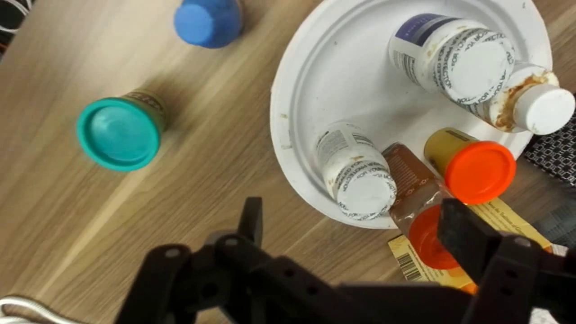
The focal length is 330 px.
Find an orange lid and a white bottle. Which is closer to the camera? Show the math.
Orange lid: at (480, 170), depth ≈ 24.4 cm
White bottle: at (358, 182), depth ≈ 20.8 cm
Compare the depths: 20.8 < 24.4
Closer: white bottle
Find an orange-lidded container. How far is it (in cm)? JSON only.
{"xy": [423, 191], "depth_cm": 22.4}
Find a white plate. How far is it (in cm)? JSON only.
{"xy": [339, 82], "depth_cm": 26.3}
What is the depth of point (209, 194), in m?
0.304
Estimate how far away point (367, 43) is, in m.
0.250
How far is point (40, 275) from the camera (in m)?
0.335
